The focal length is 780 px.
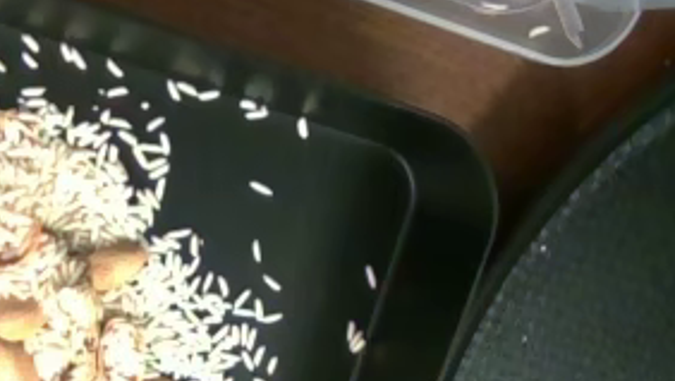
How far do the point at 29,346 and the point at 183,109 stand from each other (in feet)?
0.263

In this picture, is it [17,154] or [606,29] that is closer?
[17,154]

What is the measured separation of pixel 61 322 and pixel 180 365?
0.131 ft

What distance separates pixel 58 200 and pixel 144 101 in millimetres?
37

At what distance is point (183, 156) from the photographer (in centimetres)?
22.7

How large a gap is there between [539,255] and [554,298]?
1.6cm

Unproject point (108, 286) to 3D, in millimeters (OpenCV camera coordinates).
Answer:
(-67, 28, 219)

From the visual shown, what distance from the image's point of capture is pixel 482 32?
240mm

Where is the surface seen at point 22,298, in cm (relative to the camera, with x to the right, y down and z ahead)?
(-8.8, 3.0, 20.8)

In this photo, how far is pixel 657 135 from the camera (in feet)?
0.834

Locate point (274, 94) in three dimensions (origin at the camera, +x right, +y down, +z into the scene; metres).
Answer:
(-0.019, -0.027, 0.227)

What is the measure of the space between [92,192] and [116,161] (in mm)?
11

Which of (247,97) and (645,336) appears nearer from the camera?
(247,97)

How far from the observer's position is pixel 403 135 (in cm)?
22.4

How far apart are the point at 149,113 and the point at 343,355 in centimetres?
9.5

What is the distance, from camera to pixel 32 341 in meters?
0.208

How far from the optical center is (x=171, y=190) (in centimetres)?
22.7

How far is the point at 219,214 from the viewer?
23.1cm

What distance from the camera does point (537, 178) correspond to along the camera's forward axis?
0.251 m

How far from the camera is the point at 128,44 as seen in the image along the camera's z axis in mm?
211

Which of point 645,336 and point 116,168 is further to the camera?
point 645,336
